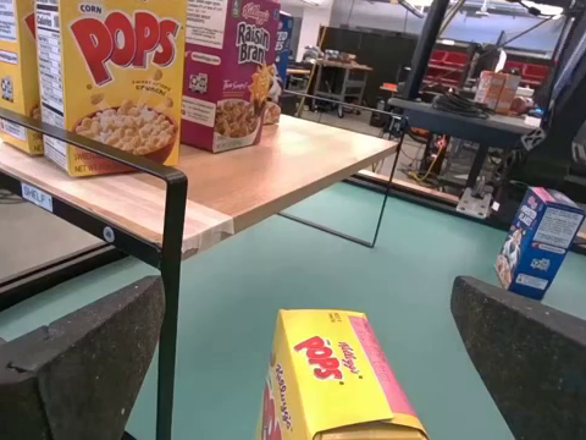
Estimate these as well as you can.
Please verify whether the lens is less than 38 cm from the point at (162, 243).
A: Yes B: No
A
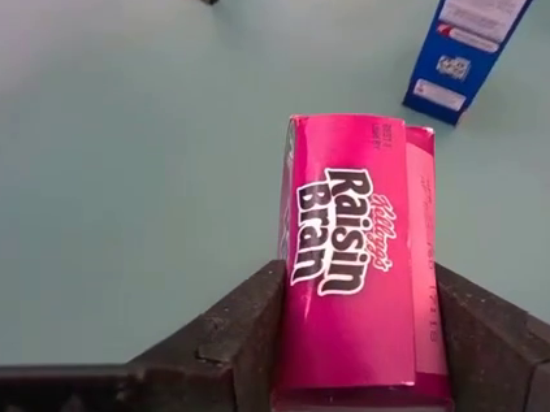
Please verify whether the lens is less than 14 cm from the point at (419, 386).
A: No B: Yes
B
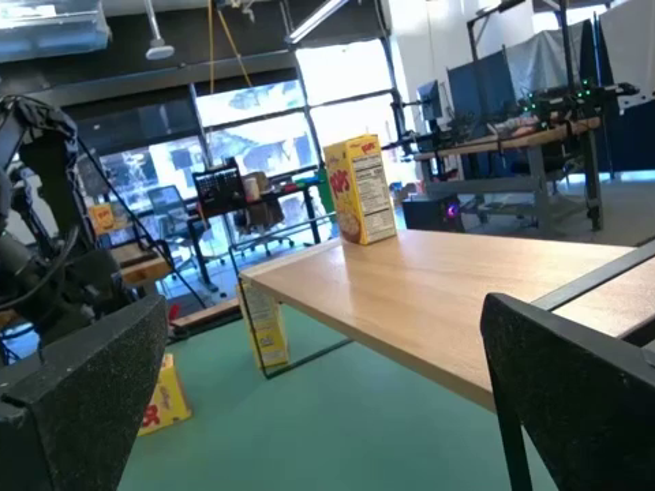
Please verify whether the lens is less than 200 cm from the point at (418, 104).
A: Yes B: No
B
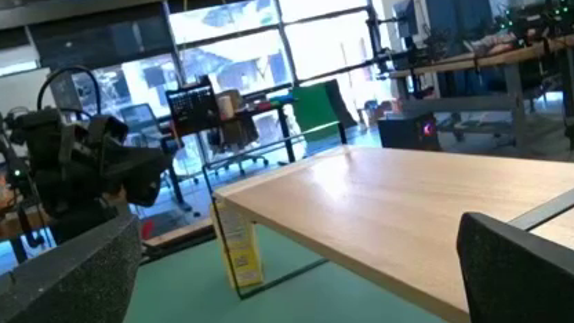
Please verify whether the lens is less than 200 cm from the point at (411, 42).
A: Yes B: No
B
